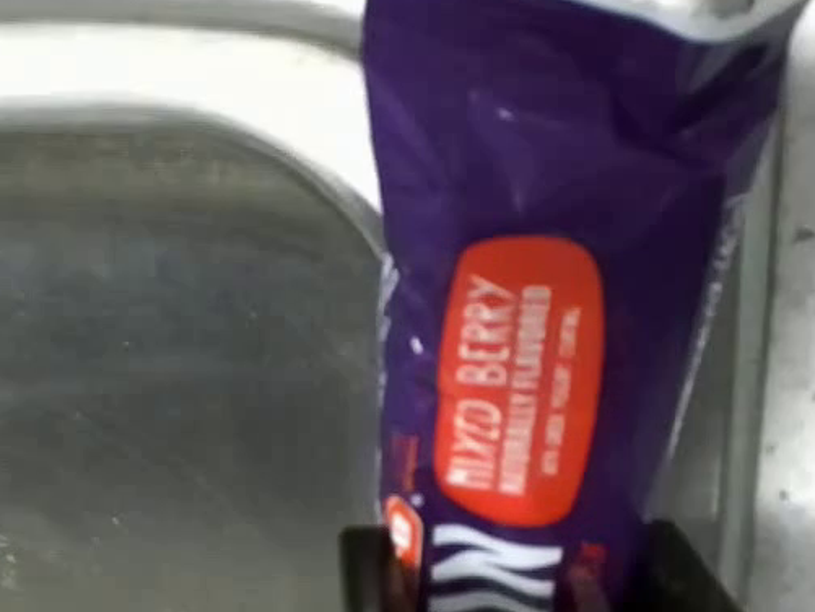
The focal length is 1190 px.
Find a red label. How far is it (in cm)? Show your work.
Position in the image: (519, 368)
Endpoints: (440, 370), (597, 389)
Size in pixels = √((597 − 440)² + (389 − 370)²) = 158 px
True size ≈ 1.8 cm
Depth = focal length × true size ÷ size in pixels = 1190 × 1.8 ÷ 158 = 13.6 cm
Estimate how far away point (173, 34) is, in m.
0.175
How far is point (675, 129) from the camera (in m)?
0.123
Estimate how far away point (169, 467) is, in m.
0.364
